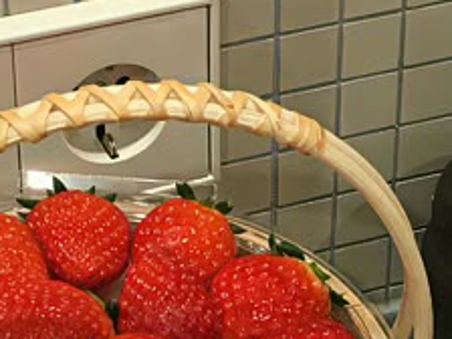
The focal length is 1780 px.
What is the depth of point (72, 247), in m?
0.96
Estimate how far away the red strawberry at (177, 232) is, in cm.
96.3
